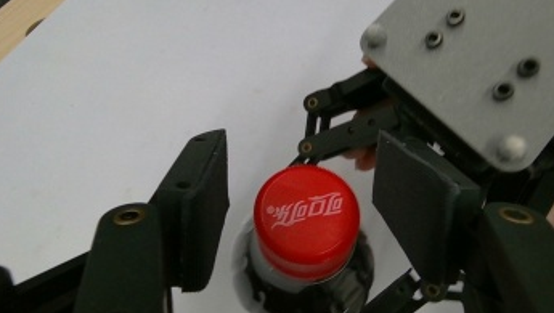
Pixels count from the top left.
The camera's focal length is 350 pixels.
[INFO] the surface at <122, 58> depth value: 14.2in
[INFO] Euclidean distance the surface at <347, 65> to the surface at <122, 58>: 9.2in
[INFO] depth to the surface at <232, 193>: 11.6in
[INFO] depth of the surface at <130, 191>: 11.6in
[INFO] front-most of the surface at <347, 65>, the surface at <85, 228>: the surface at <85, 228>
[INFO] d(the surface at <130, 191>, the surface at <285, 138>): 5.5in
